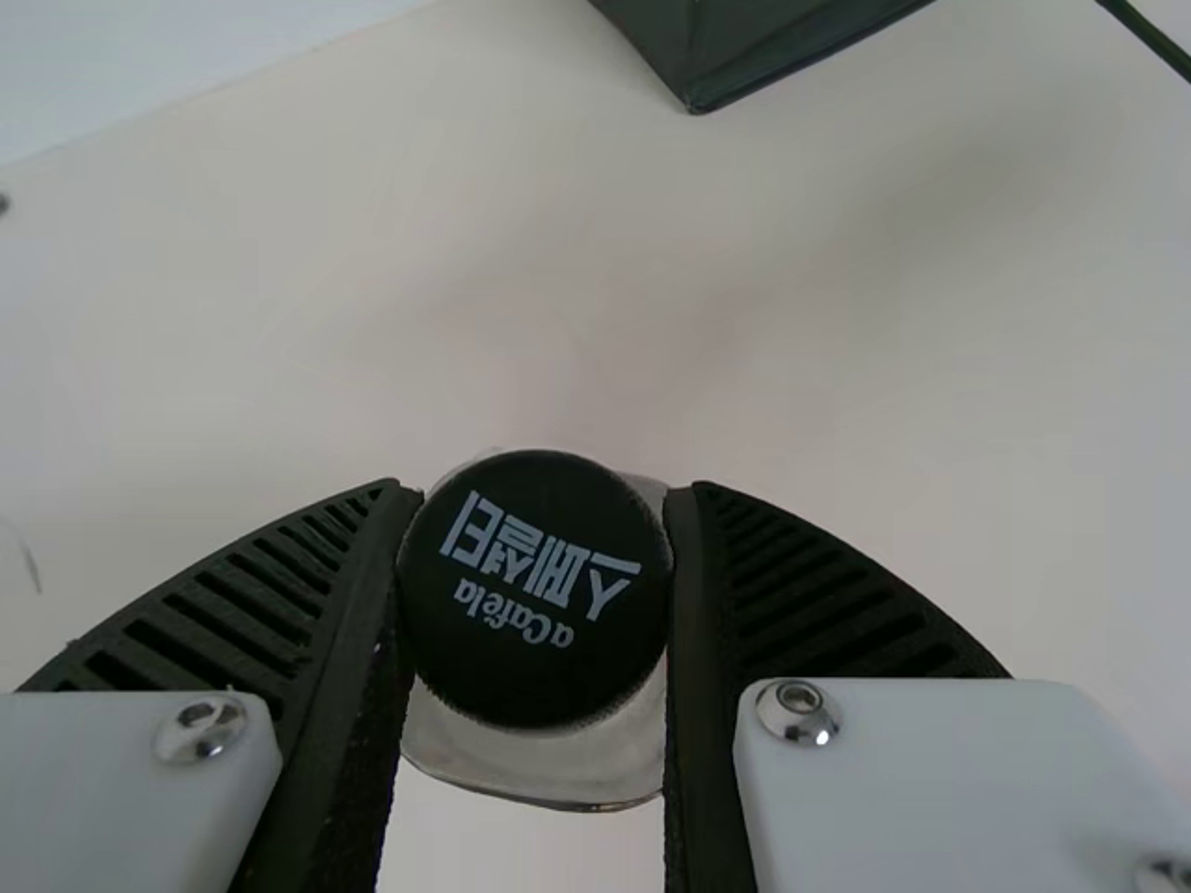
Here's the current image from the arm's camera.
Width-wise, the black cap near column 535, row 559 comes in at 0.037 meters.
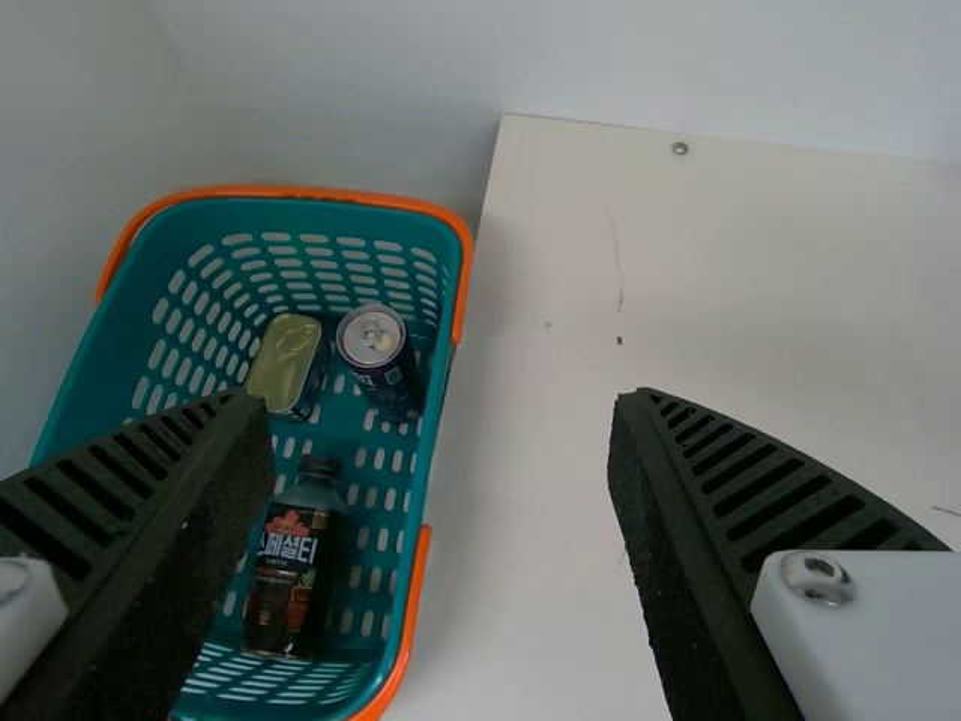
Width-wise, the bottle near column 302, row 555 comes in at 0.072 meters.
